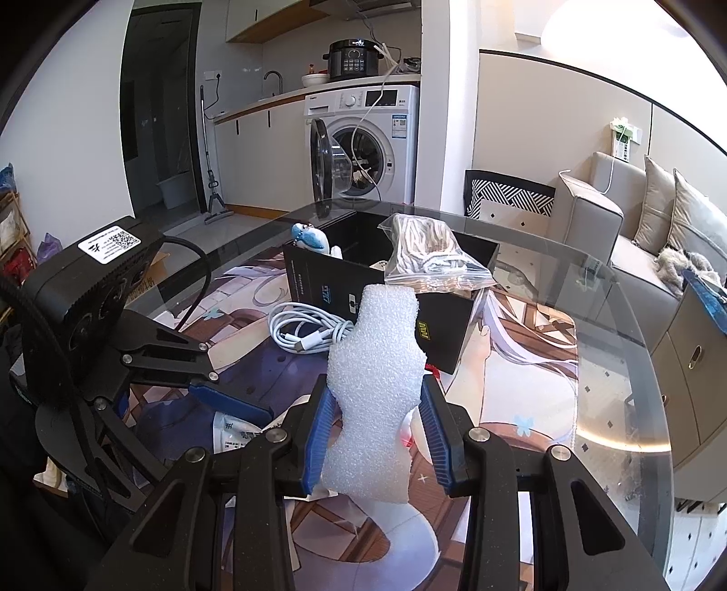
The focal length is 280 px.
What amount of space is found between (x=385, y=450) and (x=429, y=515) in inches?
3.06

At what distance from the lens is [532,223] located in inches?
55.09

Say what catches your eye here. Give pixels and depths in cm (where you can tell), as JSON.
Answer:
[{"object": "round glass table", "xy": [614, 364]}, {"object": "sofa", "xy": [636, 218]}, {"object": "washing machine", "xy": [364, 141], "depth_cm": 110.3}]

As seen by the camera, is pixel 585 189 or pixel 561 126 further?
pixel 561 126

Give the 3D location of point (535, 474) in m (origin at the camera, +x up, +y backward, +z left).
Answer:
(-0.046, -0.062, -0.046)

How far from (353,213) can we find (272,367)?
0.658 feet

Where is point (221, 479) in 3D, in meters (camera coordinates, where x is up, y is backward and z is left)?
(-0.049, -0.062, 0.046)

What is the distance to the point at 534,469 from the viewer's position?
0.208ft

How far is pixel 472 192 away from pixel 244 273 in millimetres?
1503

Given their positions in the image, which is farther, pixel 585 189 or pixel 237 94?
pixel 237 94

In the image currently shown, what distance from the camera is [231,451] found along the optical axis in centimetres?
7.4

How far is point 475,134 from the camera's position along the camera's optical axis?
4.242 ft

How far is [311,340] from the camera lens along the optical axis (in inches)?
8.51

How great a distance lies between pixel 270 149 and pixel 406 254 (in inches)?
72.74

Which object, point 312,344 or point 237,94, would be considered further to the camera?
point 237,94

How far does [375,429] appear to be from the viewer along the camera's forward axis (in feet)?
0.336

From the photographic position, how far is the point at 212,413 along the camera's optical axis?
0.182 metres

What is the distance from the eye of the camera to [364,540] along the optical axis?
0.392 ft
